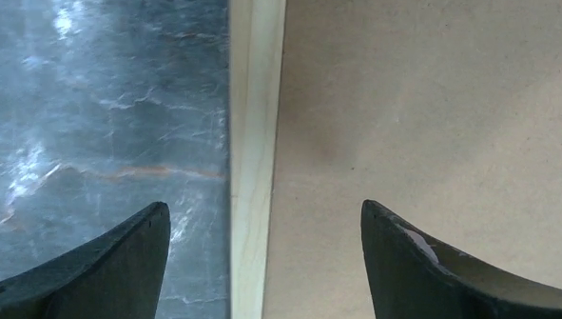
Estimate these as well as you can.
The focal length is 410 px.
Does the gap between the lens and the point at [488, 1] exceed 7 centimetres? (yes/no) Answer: Yes
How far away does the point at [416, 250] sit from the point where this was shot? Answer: Roughly 9.7 centimetres
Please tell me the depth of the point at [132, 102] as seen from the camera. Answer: Roughly 14.1 centimetres
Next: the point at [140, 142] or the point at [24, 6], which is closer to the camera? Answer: The point at [24, 6]
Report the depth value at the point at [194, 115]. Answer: Roughly 14.8 centimetres
